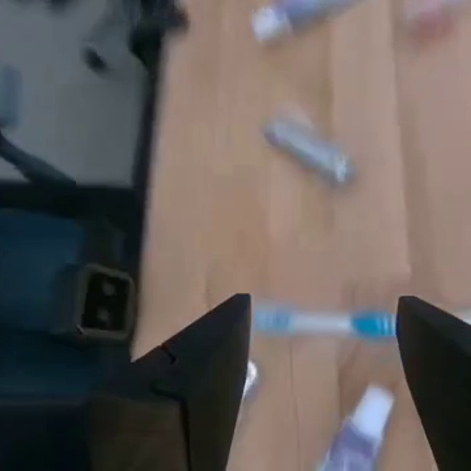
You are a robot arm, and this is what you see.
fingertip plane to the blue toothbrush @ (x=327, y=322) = 124 mm.
